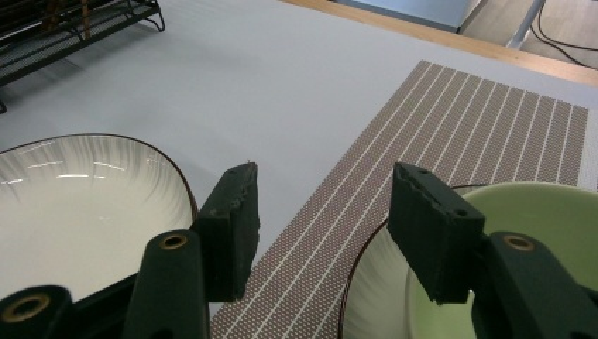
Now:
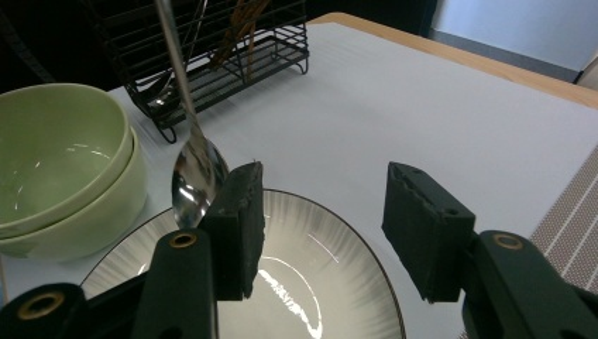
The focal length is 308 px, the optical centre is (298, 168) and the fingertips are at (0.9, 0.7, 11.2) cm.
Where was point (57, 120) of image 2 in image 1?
out of view
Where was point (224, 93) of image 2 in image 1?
[58, 53]
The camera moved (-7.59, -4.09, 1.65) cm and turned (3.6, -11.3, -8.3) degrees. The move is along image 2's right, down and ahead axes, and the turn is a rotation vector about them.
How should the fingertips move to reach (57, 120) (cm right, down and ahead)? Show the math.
Same point in image 1: out of view, so can't triangulate
Estimated depth ≈ 24.6 cm
Right of the camera ≈ -19.5 cm
Down from the camera ≈ -3.9 cm
Offset = (right, down, depth) - fingertips = (-19.5, -3.9, 24.6) - (0.9, 0.7, 11.2) = (-20.4, -4.6, 13.4) cm
Is that point where the fingertips would close? no
